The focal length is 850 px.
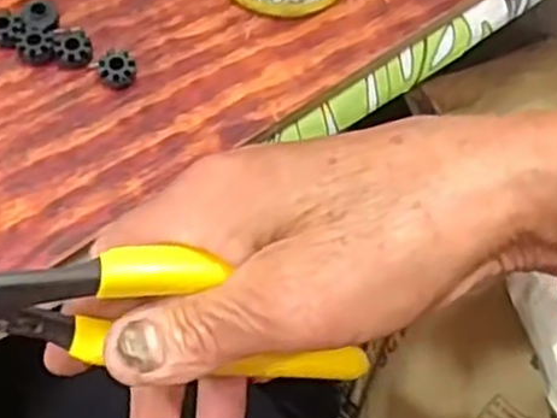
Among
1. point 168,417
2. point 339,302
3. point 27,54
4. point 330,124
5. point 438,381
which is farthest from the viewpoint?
point 438,381

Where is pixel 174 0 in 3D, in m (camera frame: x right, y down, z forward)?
(-0.057, -0.115, 0.461)

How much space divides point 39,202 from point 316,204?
22.8 centimetres

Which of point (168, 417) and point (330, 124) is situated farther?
point (330, 124)

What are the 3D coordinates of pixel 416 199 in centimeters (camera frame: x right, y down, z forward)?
(3.3, -0.2, 20.5)

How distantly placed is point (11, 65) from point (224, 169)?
0.806ft

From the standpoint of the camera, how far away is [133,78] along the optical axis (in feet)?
1.414

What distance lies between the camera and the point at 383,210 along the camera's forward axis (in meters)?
0.206

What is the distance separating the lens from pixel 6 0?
0.442 meters

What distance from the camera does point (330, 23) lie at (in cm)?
46.6

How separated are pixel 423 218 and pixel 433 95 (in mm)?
571

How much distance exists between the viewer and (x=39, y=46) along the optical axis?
42.8cm

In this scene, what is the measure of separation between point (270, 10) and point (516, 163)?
283 millimetres

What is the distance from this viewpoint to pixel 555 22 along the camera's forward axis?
0.915 meters

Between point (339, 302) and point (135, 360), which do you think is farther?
point (135, 360)

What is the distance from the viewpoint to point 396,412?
0.996 meters

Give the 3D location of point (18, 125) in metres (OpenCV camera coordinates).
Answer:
(-0.130, -0.041, 0.419)

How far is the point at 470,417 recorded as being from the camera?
0.961 metres

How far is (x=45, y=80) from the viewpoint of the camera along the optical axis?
1.415 ft

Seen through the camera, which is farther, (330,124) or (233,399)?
(330,124)

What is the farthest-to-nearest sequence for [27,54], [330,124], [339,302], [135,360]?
[330,124]
[27,54]
[135,360]
[339,302]

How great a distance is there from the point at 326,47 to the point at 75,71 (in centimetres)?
13.4
